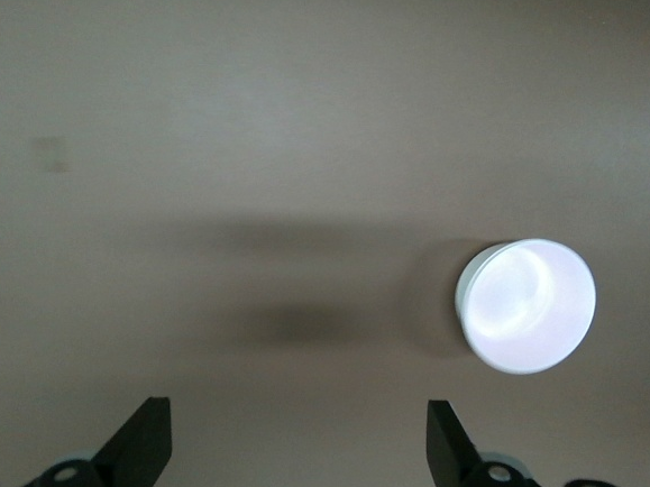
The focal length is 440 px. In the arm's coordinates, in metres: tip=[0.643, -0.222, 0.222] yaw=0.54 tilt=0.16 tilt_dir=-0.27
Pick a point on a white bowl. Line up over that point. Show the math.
White bowl: at (524, 300)
Going straight down, the gripper lands at: (287, 260)
Offset right in the image ≈ 0.229 m
Offset up in the image ≈ -0.048 m
Image right, in the arm's axes = (cos(yaw), sin(yaw)) = (cos(0.54), sin(0.54)) = (0.858, 0.514)
Image up, in the arm's axes = (-sin(yaw), cos(yaw)) = (-0.514, 0.858)
Move = offset right × image right + offset up × image up = 0.229 × (0.858, 0.514) + (-0.048) × (-0.514, 0.858) = (0.221, 0.077) m
New position = tip + move = (0.643, -0.222) + (0.221, 0.077) = (0.864, -0.145) m
Distance to move = √(0.221² + 0.077²) = 0.234 m
Lined up to begin with (within 0.02 m)? 0.234 ≥ 0.02, so no
